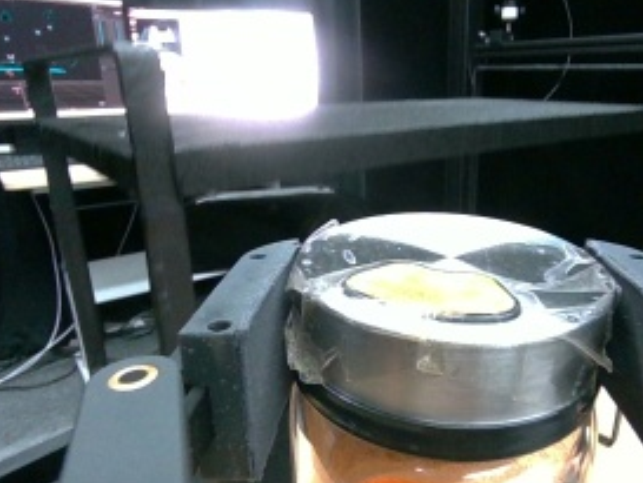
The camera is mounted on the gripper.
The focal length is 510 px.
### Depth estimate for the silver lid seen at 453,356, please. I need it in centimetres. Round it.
about 7 cm

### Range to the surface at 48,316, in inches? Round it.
about 73 in

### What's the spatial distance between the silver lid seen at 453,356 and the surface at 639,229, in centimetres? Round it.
about 121 cm

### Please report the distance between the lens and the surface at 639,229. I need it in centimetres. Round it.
about 107 cm

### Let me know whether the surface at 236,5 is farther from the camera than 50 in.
yes

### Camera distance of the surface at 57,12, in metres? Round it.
about 1.58 m

